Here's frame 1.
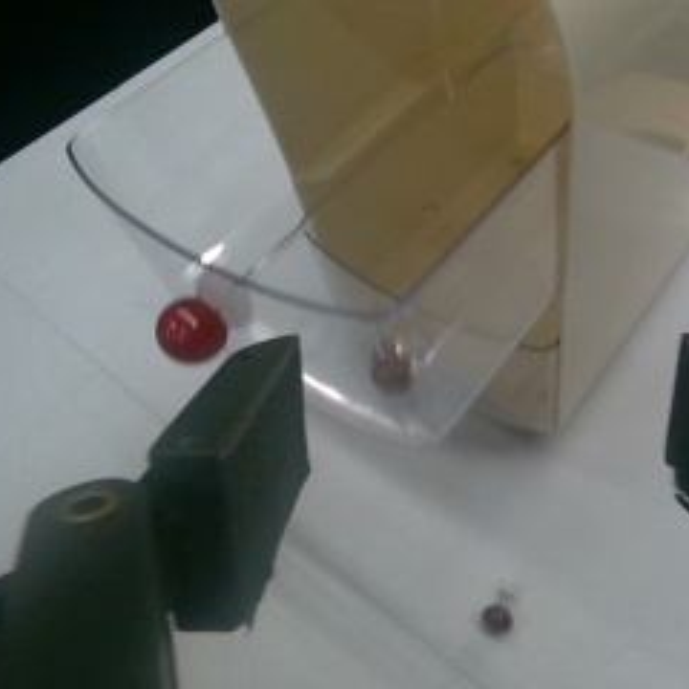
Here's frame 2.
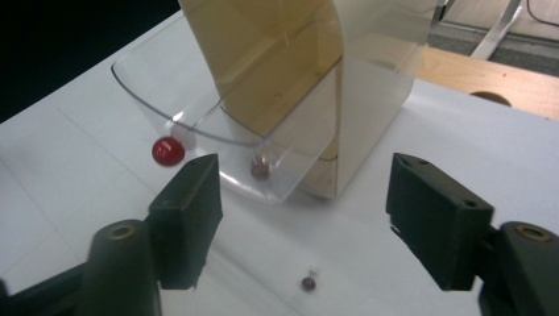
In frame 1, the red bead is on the left.
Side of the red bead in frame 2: left.
